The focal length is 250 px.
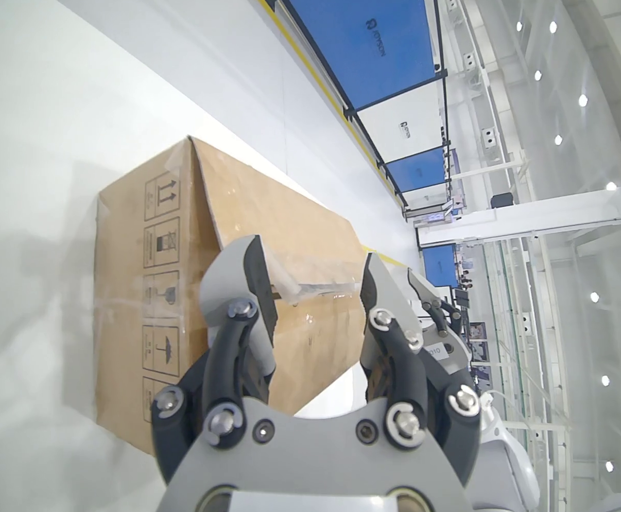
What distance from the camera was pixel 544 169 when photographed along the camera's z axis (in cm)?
493.6

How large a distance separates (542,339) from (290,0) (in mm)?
7438

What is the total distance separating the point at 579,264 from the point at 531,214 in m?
1.800

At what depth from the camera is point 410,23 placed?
1896 millimetres

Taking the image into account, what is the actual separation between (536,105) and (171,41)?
23.479 ft

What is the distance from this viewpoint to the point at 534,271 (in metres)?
5.299

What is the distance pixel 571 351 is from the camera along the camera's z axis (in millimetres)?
4786

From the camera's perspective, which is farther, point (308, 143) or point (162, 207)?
point (308, 143)

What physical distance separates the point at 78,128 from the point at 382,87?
9.788ft

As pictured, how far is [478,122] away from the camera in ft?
16.879

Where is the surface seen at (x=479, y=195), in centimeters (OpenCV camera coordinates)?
(404.4, -145.8, 569.7)

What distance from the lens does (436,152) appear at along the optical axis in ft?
11.756

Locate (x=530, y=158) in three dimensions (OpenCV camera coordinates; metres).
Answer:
(4.861, -2.167, 5.078)

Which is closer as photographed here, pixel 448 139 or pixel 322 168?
pixel 322 168

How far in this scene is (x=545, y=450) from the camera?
15.534 feet

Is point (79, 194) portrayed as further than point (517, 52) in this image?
No

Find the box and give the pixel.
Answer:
[269,228]

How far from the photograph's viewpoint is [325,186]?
2223mm
